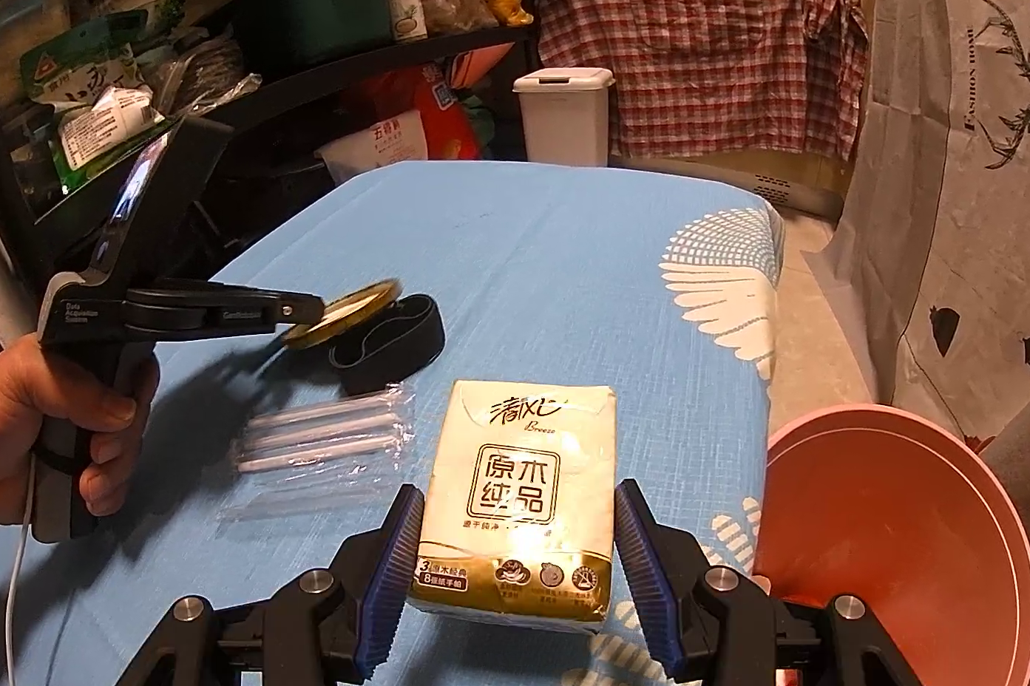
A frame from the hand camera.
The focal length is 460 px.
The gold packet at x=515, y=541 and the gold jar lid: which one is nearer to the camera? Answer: the gold packet
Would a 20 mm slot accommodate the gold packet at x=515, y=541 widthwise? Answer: no
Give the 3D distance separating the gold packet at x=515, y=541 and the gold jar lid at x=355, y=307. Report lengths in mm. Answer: about 169 mm
